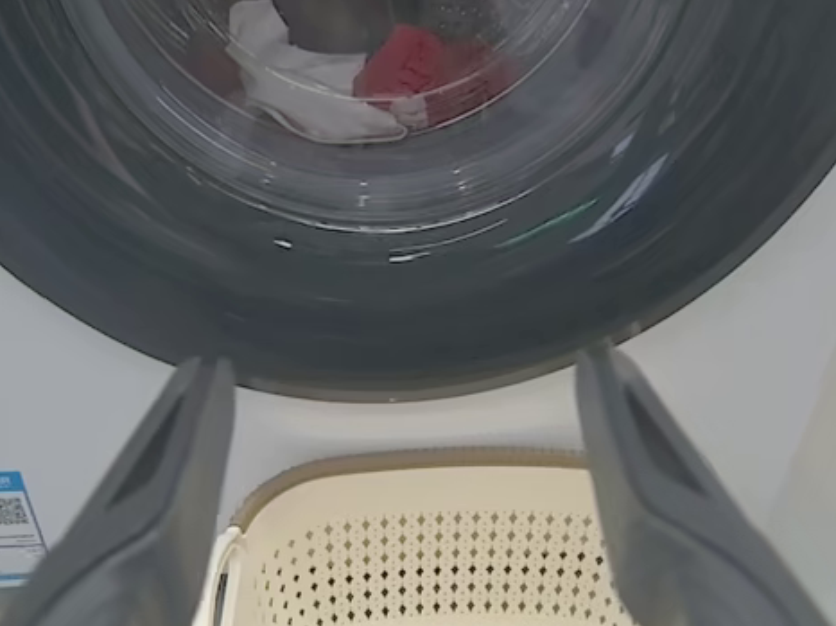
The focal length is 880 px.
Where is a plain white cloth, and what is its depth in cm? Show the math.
Position in the image: (296, 83)
Endpoints: (228, 33), (400, 136)
Span in the image = √((400 − 228)² + (136 − 33)²) = 200 px
Physical span ≈ 10.3 cm
Distance = focal length × physical span / span in the image = 880 × 10.3 / 200 = 45.3 cm
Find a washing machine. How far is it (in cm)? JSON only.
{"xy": [97, 51], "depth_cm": 42.6}
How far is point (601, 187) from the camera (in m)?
0.43
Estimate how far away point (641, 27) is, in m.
0.42
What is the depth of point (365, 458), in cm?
55.4
